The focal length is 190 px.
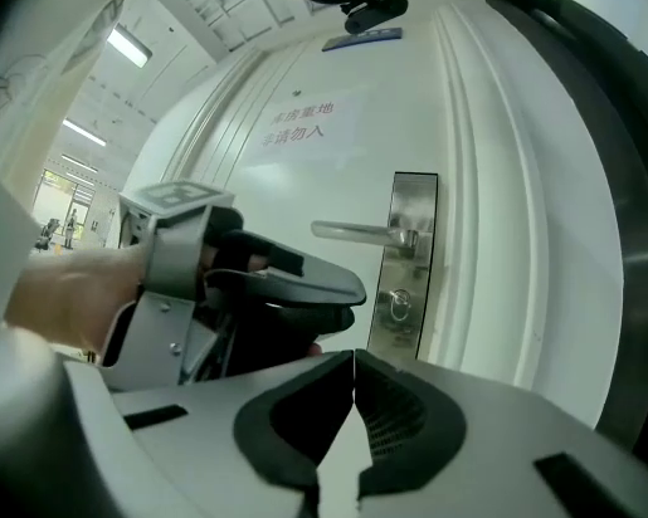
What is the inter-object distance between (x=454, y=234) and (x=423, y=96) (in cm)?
33.0

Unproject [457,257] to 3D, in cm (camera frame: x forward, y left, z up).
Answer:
(19.1, -15.7, 0.2)

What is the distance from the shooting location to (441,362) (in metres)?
0.175

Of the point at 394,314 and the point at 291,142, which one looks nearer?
the point at 394,314

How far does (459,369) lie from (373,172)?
31.4cm

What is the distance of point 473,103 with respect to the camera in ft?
0.668

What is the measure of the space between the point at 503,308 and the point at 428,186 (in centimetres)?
19.9

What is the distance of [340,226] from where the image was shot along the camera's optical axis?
0.229 m

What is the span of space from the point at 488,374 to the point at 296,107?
670 mm

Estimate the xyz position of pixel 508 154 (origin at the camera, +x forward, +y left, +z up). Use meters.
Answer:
(0.162, -0.241, 0.145)

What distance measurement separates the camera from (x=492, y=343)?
14.3 cm

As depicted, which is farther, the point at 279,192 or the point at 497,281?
the point at 279,192

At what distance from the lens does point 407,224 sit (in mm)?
252

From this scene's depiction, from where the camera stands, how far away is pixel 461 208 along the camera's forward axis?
0.651 ft

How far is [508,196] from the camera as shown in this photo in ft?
0.522

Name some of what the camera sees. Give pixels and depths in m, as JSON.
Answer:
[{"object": "keyhole", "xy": [396, 304], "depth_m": 0.233}]

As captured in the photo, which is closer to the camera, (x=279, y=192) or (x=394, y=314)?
(x=394, y=314)

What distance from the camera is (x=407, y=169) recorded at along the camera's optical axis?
0.275 meters
